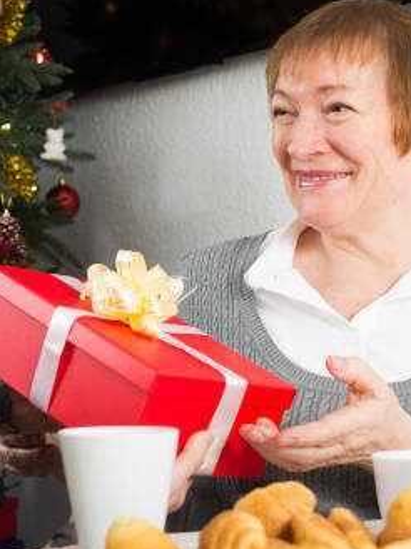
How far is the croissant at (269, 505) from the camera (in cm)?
75.4
